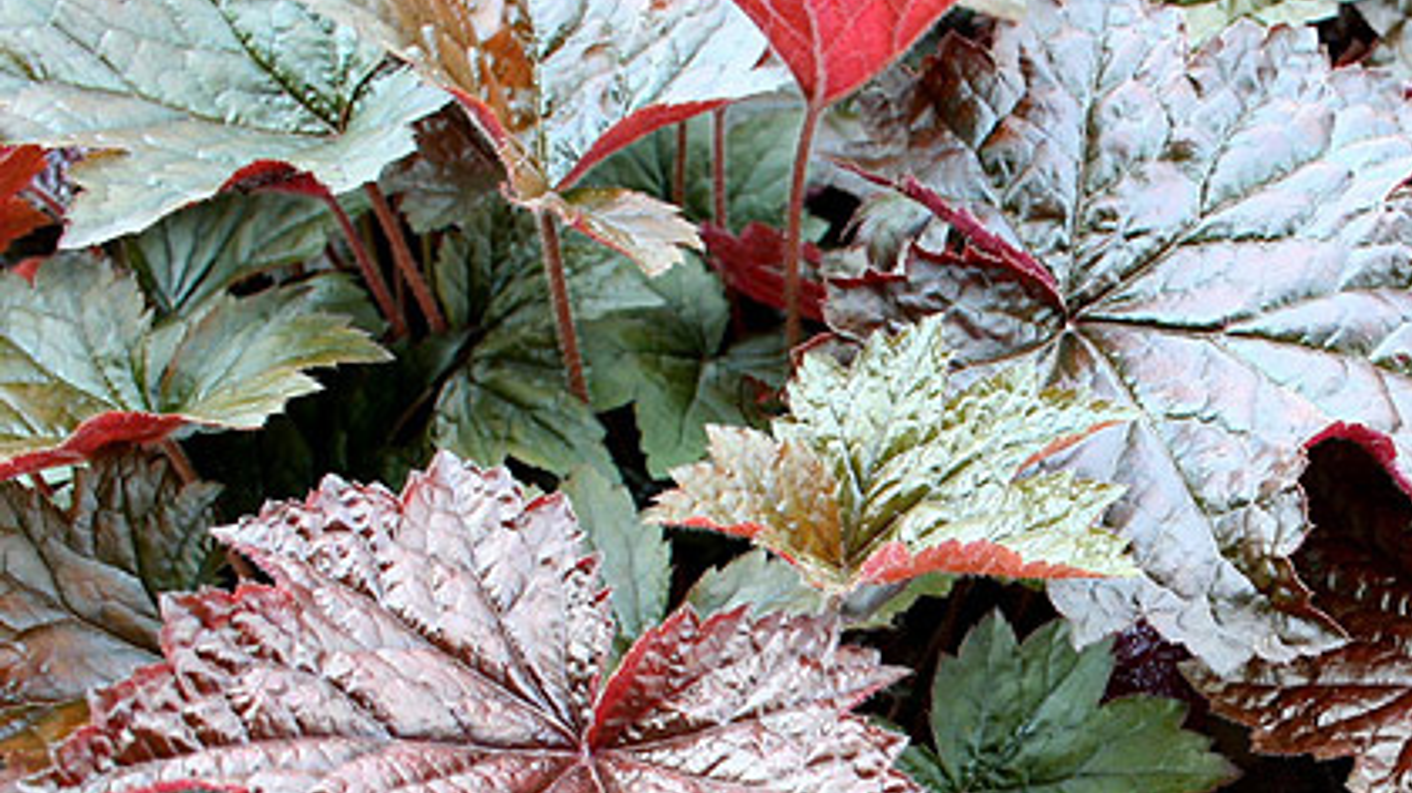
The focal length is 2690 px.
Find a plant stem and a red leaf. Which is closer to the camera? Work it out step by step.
Plant stem: at (798, 226), depth: about 46.2 cm
Red leaf: at (458, 771), depth: about 37.3 cm
Comparison: 37.3 < 46.2
Closer: red leaf
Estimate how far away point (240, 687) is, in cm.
36.6
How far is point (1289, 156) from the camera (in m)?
0.448
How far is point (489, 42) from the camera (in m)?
0.418
